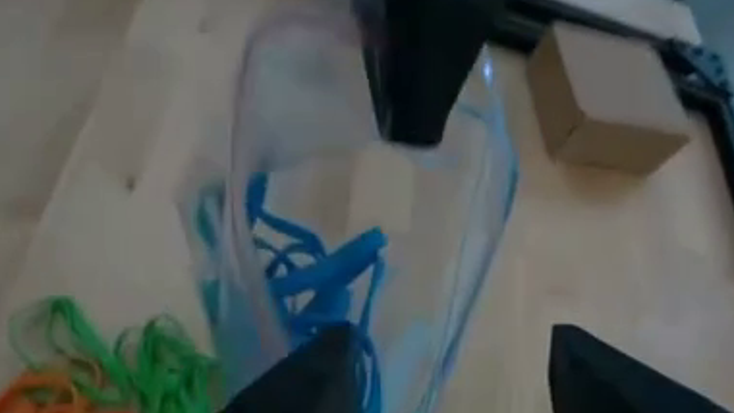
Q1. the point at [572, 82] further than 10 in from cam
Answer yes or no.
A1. yes

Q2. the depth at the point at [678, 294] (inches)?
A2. roughly 18.3 in

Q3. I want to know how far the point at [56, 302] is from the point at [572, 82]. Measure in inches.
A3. roughly 15.4 in

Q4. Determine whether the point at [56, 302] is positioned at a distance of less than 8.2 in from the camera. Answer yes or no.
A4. no

